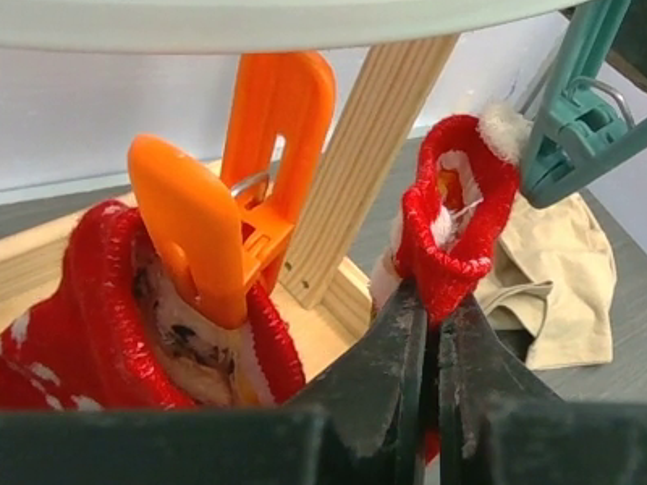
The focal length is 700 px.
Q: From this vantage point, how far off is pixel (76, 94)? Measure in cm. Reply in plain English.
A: It's 57.3 centimeters away.
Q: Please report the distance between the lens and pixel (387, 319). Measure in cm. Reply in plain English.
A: About 11.9 centimeters.
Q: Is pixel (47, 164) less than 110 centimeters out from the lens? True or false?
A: true
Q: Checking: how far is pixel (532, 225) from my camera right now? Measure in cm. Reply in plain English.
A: About 70.9 centimeters from the camera.
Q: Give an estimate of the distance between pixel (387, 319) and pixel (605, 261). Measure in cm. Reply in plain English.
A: Around 65.2 centimeters, point to point.
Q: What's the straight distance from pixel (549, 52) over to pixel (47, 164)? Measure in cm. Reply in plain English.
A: I'd say 61.4 centimeters.
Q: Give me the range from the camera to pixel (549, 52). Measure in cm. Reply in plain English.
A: 88.2 centimeters, roughly.
